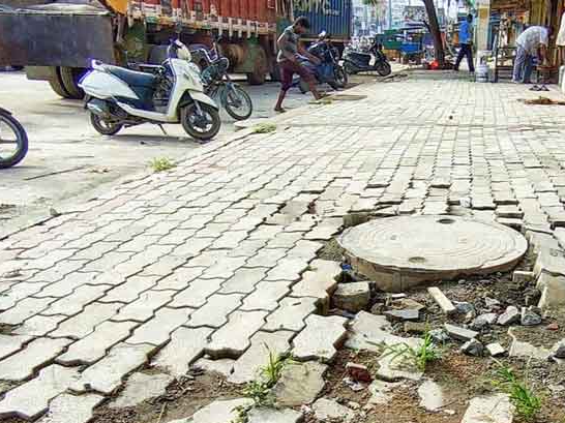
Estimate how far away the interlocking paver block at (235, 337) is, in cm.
275.8
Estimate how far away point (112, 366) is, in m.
2.498
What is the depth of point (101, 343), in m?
2.699
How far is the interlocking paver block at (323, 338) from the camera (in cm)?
270.7
